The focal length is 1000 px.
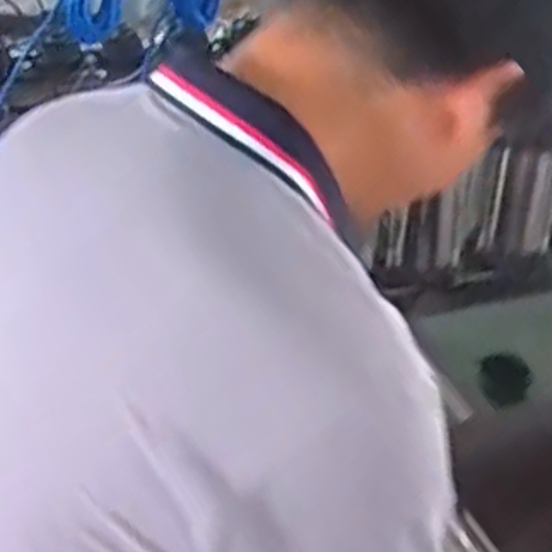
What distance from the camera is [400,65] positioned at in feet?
1.99

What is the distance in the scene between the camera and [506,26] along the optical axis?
0.60m

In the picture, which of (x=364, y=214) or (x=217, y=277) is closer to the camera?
(x=217, y=277)

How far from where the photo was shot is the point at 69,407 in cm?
52.3

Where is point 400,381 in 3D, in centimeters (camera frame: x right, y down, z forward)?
(6.4, 5.4, 52.0)

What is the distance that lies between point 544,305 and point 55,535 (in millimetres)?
2246

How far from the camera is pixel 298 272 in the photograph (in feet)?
1.59

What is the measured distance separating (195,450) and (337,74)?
0.24 meters

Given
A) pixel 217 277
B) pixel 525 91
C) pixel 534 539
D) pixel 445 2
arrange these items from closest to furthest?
pixel 217 277, pixel 445 2, pixel 525 91, pixel 534 539

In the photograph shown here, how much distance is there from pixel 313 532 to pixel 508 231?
3.166ft

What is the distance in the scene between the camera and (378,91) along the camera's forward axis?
0.61 metres

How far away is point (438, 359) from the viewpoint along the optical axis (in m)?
2.65

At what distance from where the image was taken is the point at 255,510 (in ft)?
1.67

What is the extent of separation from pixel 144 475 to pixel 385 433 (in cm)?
12.4

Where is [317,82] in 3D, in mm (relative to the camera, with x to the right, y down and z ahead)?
(25, -119, 603)

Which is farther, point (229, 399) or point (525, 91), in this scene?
point (525, 91)

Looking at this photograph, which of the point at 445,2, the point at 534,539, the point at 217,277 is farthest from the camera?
the point at 534,539

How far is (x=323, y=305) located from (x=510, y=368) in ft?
6.37

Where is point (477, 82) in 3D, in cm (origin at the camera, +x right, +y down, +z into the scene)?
(12.6, -12.1, 61.4)

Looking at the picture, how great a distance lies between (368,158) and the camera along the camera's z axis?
63.4cm

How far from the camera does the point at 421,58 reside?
605 millimetres

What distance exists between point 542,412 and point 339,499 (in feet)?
3.41

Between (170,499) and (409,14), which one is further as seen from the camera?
(409,14)
